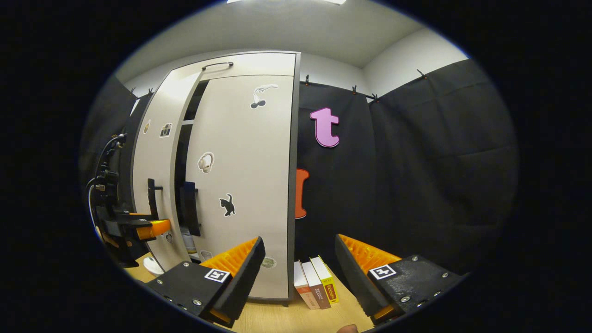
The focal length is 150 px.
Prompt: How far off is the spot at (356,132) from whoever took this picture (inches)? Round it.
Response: about 34 in

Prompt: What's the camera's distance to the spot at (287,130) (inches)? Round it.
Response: about 12 in

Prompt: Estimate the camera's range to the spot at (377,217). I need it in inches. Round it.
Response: about 31 in

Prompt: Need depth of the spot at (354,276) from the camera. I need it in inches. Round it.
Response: about 3 in

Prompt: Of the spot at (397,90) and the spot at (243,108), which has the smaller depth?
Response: the spot at (243,108)

